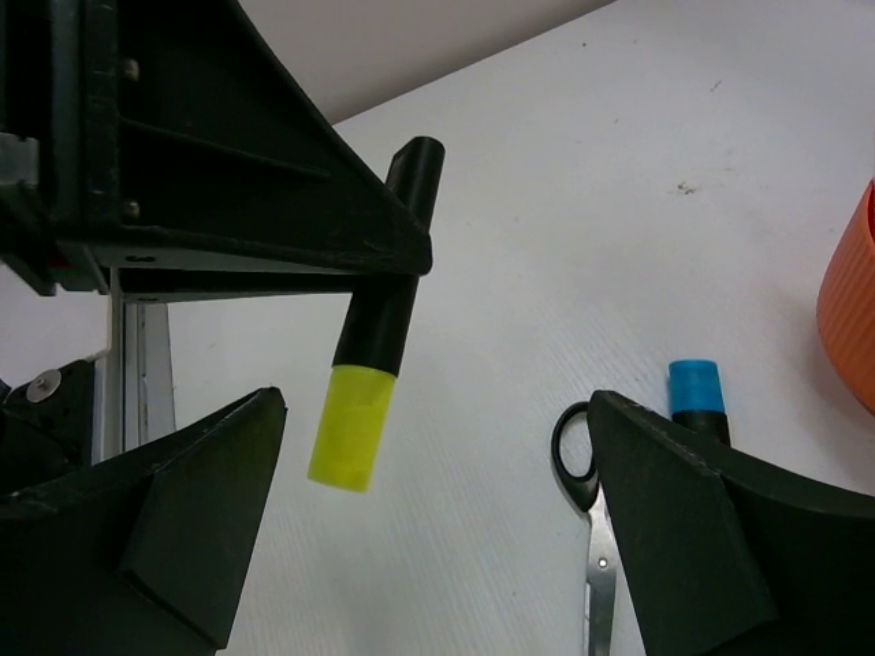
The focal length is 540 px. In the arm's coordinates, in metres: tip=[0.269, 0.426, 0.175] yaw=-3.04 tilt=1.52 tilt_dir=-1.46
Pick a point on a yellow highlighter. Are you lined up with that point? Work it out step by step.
Yellow highlighter: pixel (362, 410)
Spot straight below the gripper: (503, 561)
Offset right in the image ≈ -0.018 m
Offset up in the image ≈ -0.003 m
Image right, in the arm's axes = (cos(yaw), sin(yaw)) = (cos(-3.04), sin(-3.04)) = (-0.995, -0.101)
Image up, in the arm's axes = (-sin(yaw), cos(yaw)) = (0.101, -0.995)
Move = offset right × image right + offset up × image up = -0.018 × (-0.995, -0.101) + (-0.003) × (0.101, -0.995) = (0.018, 0.005) m
Goal = tip + move = (0.269, 0.426) + (0.018, 0.005) = (0.287, 0.431) m
Distance to move = √(0.018² + 0.005²) = 0.019 m
Lined up (within 0.02 m)? 0.019 < 0.02, so yes
